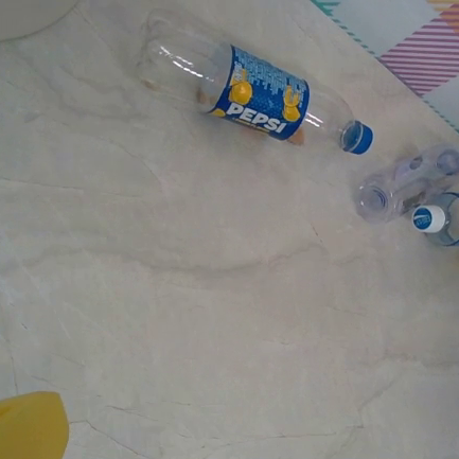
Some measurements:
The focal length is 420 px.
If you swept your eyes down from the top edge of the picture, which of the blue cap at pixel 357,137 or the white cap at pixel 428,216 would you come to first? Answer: the blue cap
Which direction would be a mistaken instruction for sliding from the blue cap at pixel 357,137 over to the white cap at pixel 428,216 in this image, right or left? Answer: left
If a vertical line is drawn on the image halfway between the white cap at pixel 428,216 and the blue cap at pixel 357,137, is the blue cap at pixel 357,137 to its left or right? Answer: left
